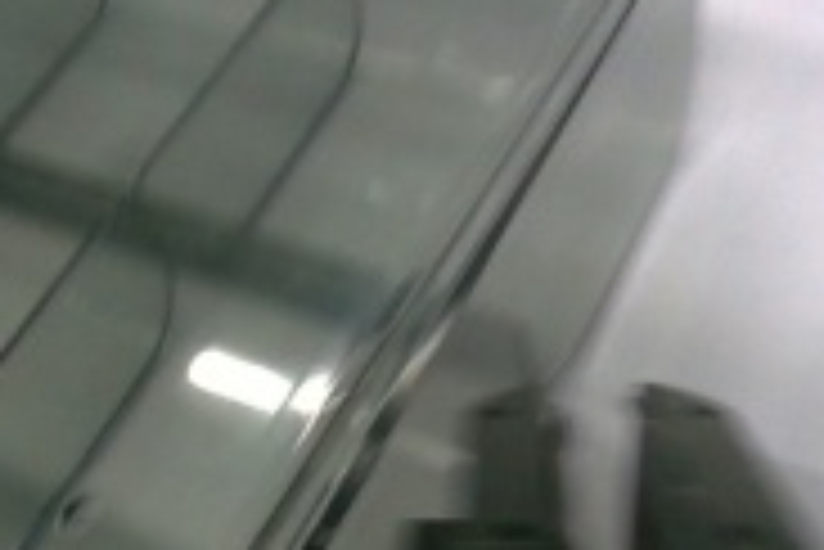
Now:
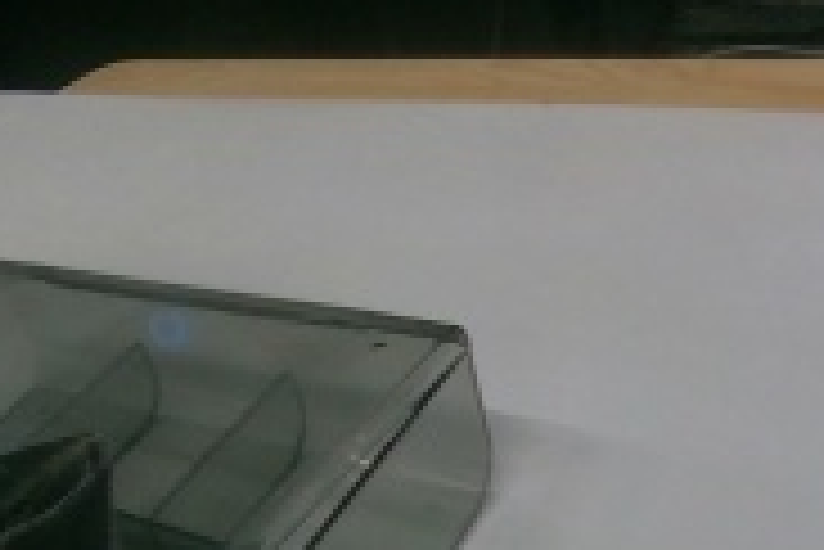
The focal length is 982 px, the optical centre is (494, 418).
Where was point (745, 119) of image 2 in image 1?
out of view
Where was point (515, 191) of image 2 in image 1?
out of view
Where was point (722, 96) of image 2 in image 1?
out of view
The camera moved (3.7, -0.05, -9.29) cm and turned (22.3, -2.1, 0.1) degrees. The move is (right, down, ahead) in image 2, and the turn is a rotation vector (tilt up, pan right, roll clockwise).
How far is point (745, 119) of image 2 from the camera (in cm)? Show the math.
Same point in image 1: out of view, so can't triangulate
Depth by eye ≈ 38.9 cm
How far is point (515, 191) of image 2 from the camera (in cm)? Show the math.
Same point in image 1: out of view, so can't triangulate
Depth by eye ≈ 37.9 cm
